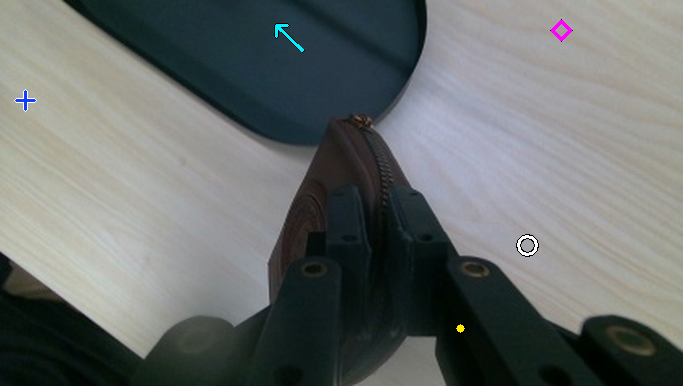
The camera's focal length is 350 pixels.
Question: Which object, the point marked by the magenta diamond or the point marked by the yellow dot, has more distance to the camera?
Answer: the point marked by the magenta diamond

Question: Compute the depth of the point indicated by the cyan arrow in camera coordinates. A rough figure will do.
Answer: 10 inches

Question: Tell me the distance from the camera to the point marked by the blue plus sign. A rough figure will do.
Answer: 11 inches

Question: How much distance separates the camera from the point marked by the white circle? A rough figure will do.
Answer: 10 inches

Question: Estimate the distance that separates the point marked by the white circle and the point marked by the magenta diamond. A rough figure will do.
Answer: 6 inches

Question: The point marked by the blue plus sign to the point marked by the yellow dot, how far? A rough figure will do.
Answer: 14 inches

